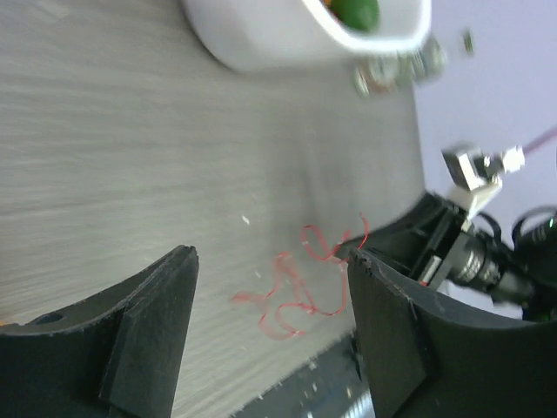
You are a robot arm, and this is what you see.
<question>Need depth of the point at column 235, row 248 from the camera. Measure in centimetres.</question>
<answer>35.9 centimetres.</answer>
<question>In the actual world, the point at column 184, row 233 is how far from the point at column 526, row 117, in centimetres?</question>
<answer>67.1 centimetres.</answer>
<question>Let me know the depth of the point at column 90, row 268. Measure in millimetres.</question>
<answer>258 millimetres.</answer>
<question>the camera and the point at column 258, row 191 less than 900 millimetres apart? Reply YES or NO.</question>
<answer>YES.</answer>
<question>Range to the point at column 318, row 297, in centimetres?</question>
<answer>45.3 centimetres.</answer>
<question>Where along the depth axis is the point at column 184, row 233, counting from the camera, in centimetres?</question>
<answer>31.8 centimetres.</answer>
